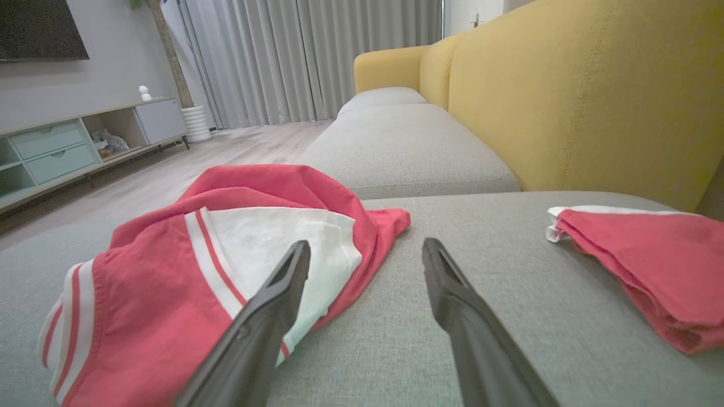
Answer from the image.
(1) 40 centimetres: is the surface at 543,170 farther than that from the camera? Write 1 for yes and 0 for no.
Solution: 1
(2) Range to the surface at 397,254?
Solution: 28.0 centimetres
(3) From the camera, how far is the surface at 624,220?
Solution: 24.1 centimetres
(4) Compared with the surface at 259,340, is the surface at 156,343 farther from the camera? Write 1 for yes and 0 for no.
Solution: 1
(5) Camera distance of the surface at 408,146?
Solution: 70.6 centimetres
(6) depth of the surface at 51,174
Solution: 160.1 centimetres
